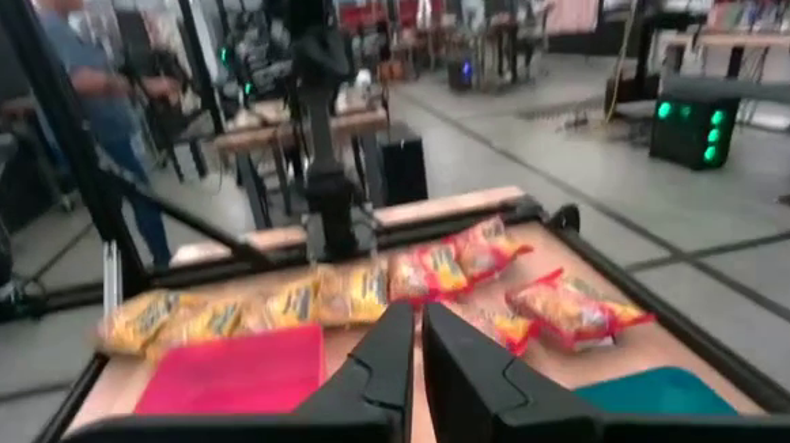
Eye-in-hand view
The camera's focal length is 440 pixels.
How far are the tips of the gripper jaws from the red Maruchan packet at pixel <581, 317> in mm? 441
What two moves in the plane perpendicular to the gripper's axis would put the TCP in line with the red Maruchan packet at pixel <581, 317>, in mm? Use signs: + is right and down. (208, 192)
